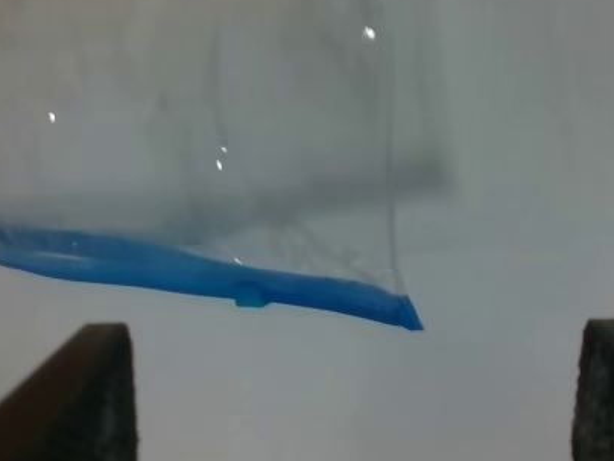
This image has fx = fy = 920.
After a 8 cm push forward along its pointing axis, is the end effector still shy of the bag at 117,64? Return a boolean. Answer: True
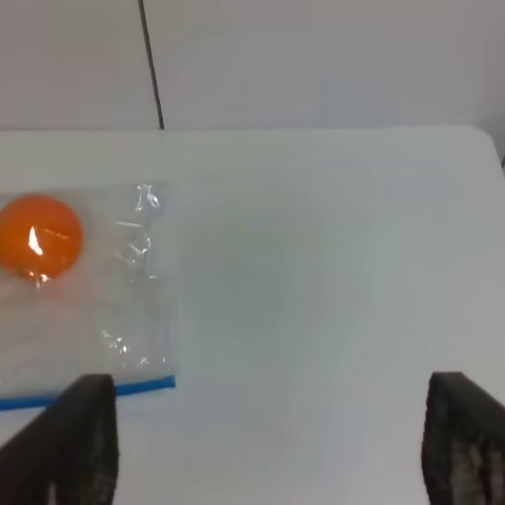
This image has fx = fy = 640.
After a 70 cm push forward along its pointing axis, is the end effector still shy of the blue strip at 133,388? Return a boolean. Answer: False
